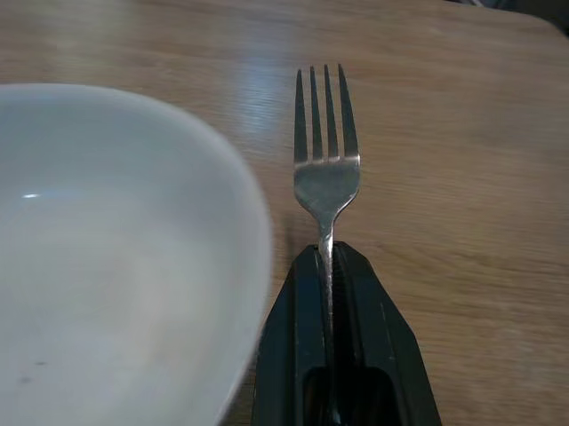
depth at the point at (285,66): 10.3 inches
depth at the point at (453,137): 8.6 inches
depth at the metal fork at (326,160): 4.9 inches
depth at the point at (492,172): 7.8 inches
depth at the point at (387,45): 12.2 inches
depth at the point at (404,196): 6.9 inches
